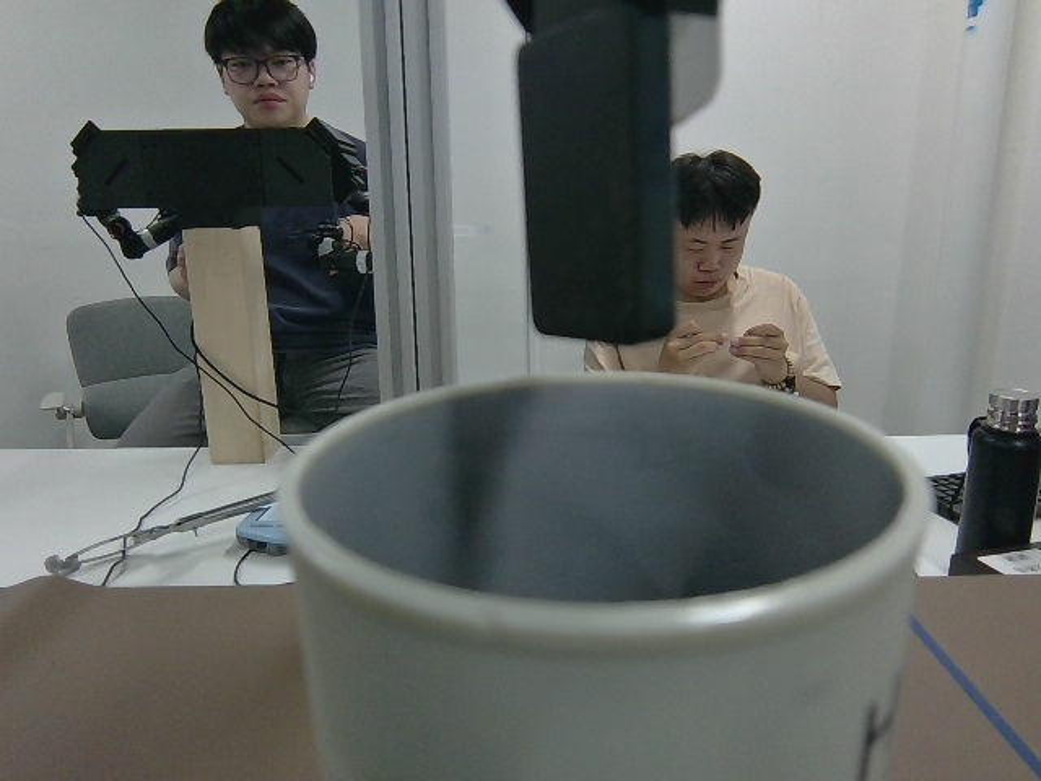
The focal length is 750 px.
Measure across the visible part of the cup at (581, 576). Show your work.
Real size ≈ 7.6 cm
Opposite edges: (298, 576), (913, 576)
Size in the image = 913 - 298 = 615 px
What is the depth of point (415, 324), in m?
0.596
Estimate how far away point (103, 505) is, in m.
1.121
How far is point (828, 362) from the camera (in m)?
1.608
